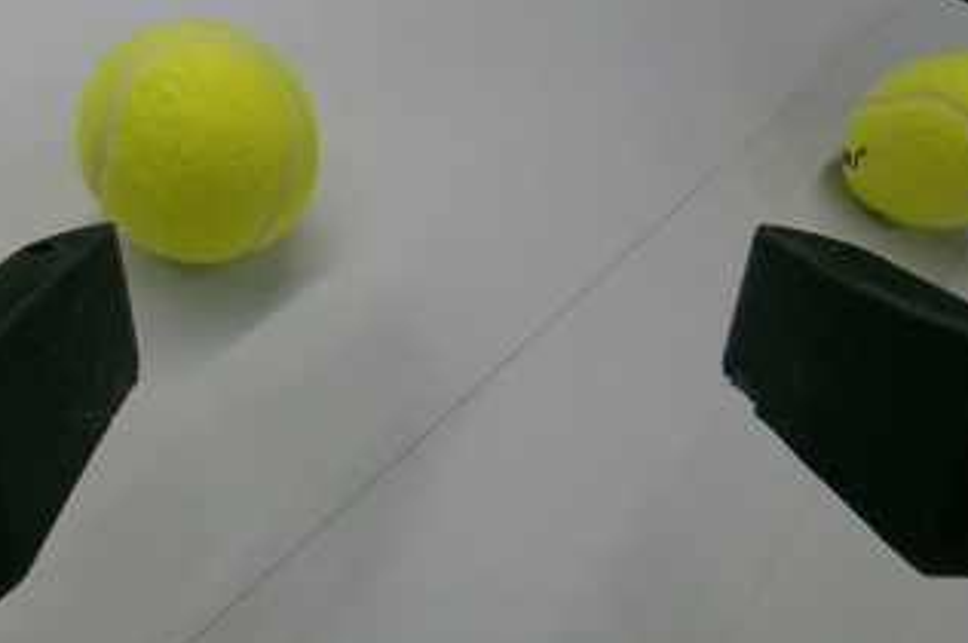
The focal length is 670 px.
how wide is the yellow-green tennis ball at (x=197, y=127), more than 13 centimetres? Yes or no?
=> No.
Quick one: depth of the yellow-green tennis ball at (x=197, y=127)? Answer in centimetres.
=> 15.8
